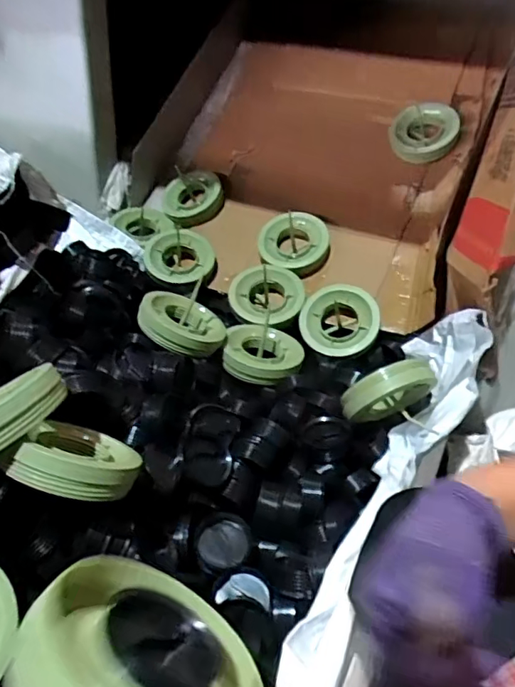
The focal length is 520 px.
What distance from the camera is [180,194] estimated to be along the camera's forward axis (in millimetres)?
1110

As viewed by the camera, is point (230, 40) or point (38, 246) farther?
point (230, 40)

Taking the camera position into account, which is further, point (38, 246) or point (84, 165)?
point (84, 165)

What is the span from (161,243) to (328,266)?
317mm

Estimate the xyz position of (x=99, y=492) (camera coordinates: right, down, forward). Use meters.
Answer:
(-0.141, 0.134, 0.469)

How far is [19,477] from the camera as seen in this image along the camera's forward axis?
45.0 cm

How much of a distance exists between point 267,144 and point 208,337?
69.1cm

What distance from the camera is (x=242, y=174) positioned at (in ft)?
3.75

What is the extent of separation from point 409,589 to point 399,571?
0.01 m

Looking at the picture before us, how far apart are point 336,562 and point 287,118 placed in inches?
40.03

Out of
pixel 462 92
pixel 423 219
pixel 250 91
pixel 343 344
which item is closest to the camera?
pixel 343 344

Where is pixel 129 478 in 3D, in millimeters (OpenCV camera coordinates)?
(-120, 127, 489)

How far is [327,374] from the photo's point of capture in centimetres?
82.5

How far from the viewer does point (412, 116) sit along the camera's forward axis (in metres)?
1.03

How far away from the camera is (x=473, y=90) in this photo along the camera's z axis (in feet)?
3.52

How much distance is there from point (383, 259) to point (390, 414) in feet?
1.09

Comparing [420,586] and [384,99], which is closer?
[420,586]

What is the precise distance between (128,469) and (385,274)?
0.63 m

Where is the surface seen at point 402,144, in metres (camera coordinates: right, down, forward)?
(0.282, -0.385, 1.013)

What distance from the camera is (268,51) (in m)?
1.12

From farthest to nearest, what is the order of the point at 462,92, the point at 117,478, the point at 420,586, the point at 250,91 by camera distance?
the point at 250,91, the point at 462,92, the point at 117,478, the point at 420,586

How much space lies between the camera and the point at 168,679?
0.866 feet

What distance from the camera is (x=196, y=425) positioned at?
2.225 feet
